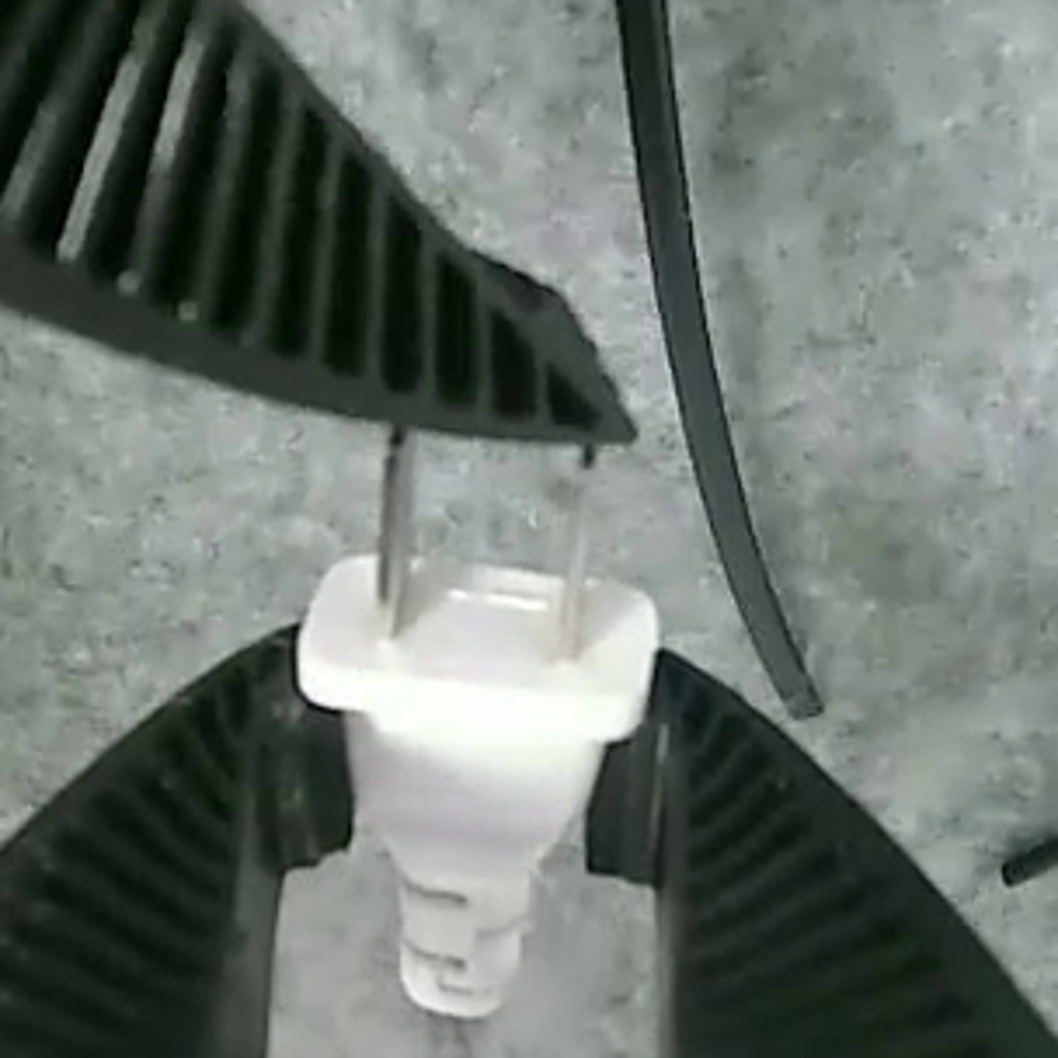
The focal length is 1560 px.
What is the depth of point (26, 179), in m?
0.073
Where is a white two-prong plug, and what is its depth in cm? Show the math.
Pixel: (485, 683)
Edges: (299, 642), (590, 786)
Size in pixels = √((590 − 299)² + (786 − 642)²) = 325 px
Actual size ≈ 2.4 cm
Distance = focal length × actual size ÷ size in pixels = 1560 × 2.4 ÷ 325 = 11.5 cm
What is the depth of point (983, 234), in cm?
18.5
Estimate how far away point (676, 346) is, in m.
0.185
